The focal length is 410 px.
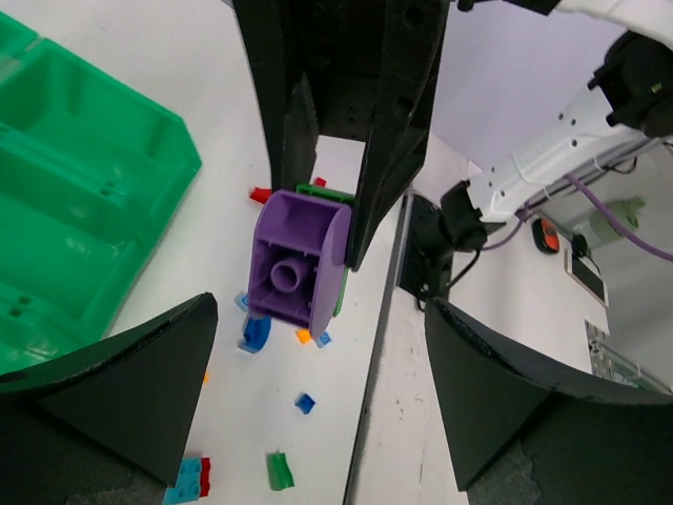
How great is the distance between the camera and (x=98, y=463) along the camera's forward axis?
77mm

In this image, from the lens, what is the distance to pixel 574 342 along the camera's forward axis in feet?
2.738

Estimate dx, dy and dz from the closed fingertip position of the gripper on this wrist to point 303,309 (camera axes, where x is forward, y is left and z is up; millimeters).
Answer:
(35, 8, -7)

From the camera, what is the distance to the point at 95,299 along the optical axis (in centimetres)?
35.1

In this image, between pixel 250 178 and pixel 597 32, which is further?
pixel 597 32

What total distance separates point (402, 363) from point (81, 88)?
1.628ft

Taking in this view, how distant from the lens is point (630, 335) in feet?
4.487

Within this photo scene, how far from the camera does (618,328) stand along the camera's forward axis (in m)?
1.385

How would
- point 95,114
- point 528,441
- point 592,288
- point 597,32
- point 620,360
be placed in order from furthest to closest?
point 592,288 > point 620,360 > point 597,32 > point 95,114 > point 528,441

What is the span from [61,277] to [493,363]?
1.362ft

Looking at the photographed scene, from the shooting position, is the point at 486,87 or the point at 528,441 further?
the point at 486,87

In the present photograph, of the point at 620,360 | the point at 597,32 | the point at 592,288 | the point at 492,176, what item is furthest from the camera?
the point at 592,288

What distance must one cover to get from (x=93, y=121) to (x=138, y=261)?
18.4 cm

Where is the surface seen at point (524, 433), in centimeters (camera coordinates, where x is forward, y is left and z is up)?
(7.2, -3.4, -3.2)

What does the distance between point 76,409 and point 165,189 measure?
397 mm

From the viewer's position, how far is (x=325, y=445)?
0.457 metres

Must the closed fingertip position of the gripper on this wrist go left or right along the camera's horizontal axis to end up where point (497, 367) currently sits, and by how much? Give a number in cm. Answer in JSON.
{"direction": "right", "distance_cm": 3.9}

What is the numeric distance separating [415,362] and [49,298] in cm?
43.8

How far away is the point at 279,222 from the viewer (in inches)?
7.07

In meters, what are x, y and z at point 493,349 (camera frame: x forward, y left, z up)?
(0.094, -0.036, -0.022)

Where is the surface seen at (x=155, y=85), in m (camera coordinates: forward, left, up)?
(0.534, 0.236, 0.222)

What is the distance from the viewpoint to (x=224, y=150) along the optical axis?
1.809ft

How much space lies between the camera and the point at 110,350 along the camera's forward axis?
9.1cm

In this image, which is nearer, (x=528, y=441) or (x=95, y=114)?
(x=528, y=441)

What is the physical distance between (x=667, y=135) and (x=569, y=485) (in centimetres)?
44.9

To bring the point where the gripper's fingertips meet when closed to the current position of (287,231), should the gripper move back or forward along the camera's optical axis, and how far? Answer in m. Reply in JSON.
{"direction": "forward", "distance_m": 0.025}

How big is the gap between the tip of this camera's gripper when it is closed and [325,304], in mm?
41
